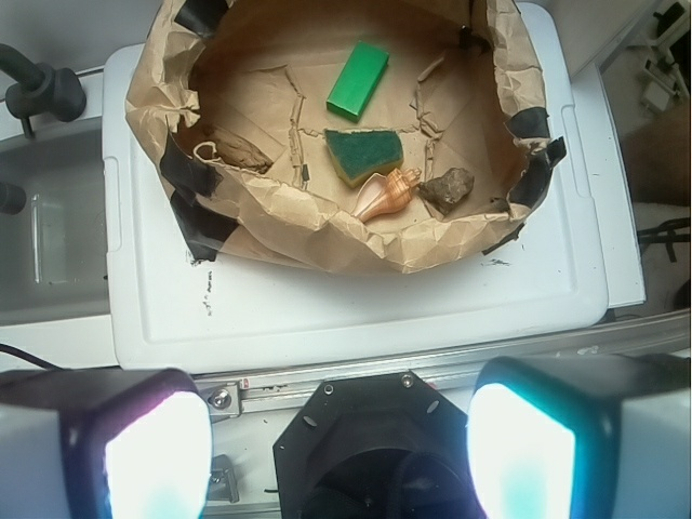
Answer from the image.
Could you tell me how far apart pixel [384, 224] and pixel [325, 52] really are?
15.9cm
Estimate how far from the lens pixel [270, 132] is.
29.6cm
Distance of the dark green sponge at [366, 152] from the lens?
27.3cm
